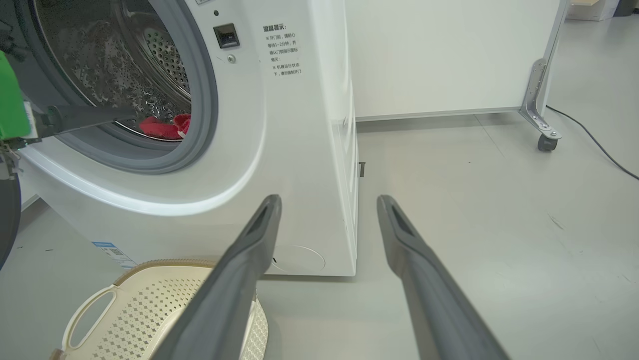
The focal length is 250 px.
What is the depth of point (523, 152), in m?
0.72
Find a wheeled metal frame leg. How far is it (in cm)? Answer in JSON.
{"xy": [529, 111], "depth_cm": 77.2}
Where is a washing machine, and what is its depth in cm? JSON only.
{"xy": [236, 63], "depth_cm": 25.3}
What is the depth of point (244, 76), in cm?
26.0
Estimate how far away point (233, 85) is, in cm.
26.9
